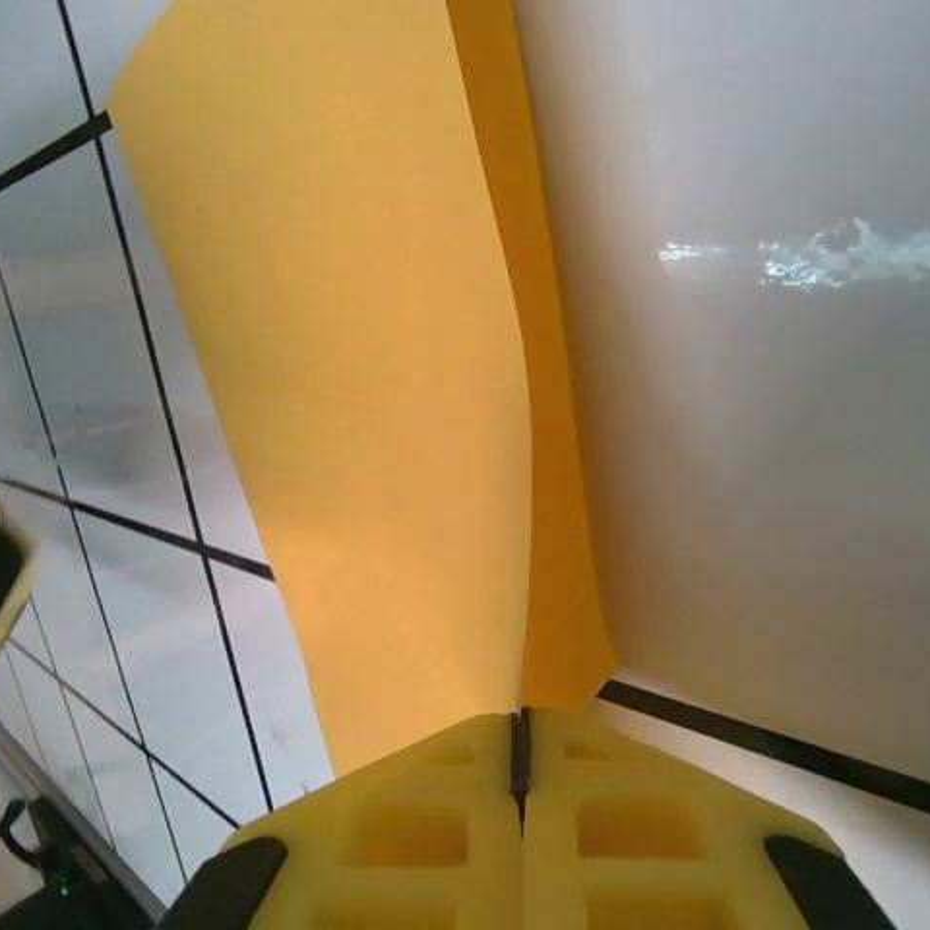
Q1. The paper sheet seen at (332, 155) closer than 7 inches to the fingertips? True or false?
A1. true

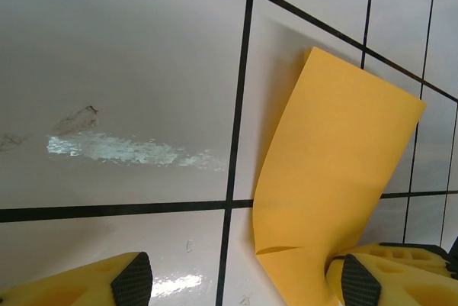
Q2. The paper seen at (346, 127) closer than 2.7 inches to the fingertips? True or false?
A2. false

